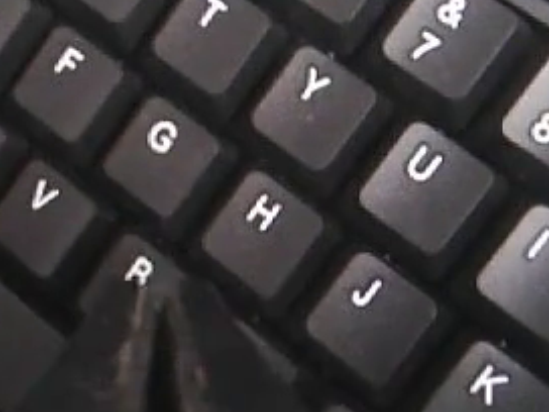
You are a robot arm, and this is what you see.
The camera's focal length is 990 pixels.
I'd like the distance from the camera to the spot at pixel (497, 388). approx. 0.142 m
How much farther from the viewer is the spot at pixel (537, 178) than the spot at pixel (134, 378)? approx. 0.050 m
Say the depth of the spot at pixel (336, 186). approx. 0.147 m
